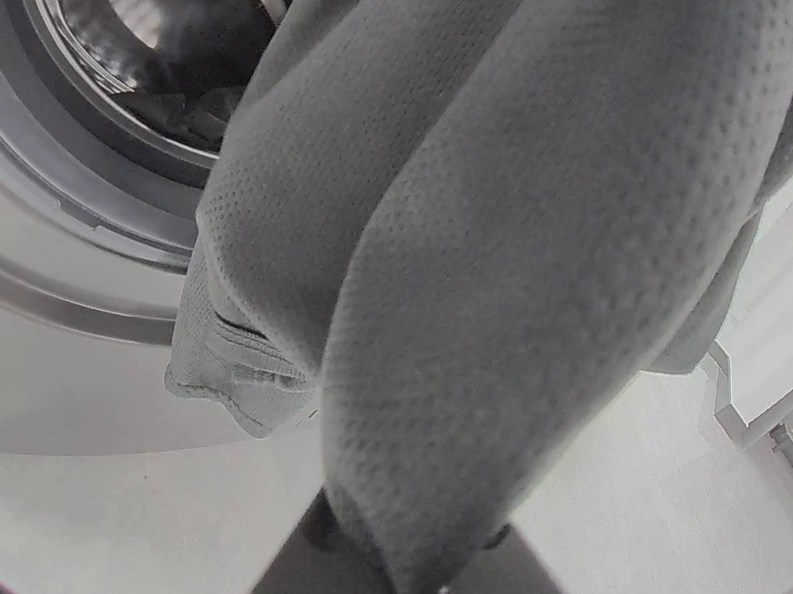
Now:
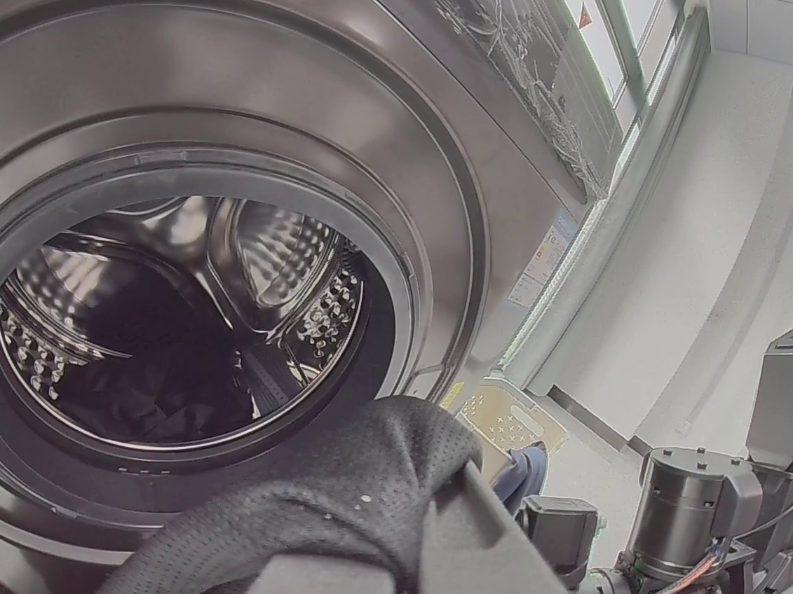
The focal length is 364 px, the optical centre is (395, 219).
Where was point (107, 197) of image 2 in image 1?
moved
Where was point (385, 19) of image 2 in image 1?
out of view
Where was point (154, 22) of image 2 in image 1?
out of view
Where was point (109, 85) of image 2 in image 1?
out of view
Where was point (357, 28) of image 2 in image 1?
out of view
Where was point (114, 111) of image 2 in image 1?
out of view
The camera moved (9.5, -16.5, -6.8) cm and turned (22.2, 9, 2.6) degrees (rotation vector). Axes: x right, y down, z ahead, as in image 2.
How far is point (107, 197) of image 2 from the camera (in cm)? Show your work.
In image 1: it moved, so can't triangulate
Estimated depth ≈ 13.1 cm
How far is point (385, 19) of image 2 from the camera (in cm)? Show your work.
In image 1: out of view, so can't triangulate
Estimated depth ≈ 16.4 cm
